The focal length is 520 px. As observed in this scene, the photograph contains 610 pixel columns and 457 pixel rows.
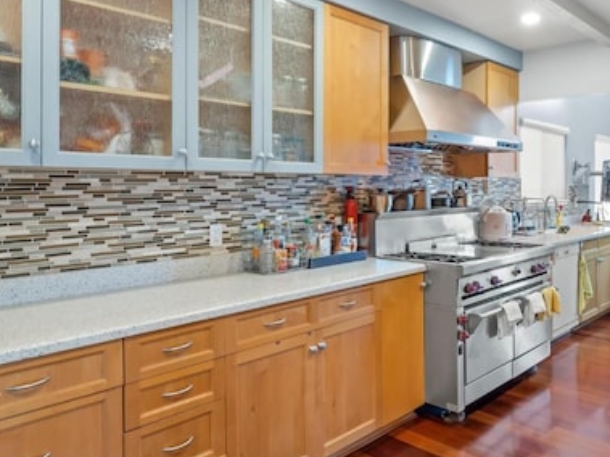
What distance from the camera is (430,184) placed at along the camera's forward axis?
3.96 metres

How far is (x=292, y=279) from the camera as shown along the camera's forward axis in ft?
8.39

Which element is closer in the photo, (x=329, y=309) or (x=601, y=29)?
(x=329, y=309)

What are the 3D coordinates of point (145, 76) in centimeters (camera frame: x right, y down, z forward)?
(-64, -63, 224)

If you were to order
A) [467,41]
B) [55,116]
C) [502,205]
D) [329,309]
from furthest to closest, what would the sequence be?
[502,205], [467,41], [329,309], [55,116]

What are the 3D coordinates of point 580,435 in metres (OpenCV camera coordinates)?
(1.43, 1.07, 2.63)

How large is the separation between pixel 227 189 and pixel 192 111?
1.86ft

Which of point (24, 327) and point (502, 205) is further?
point (502, 205)

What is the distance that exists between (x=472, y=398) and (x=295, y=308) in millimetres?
1317

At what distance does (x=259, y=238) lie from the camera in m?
2.88

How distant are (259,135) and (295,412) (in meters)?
1.25

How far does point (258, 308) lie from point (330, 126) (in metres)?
1.16

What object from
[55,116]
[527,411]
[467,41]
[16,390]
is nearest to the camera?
[16,390]

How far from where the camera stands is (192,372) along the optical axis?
201 centimetres

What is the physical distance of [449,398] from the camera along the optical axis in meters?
2.87

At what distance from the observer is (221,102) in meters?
2.47

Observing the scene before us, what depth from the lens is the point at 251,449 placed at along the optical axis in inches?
86.5

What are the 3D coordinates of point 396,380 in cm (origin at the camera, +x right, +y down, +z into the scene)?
(49, 79, 278)

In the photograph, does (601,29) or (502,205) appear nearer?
(601,29)

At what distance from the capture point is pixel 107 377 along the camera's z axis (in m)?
1.82

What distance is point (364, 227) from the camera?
329cm

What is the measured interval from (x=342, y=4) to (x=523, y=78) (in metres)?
2.28

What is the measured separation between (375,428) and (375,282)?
73cm
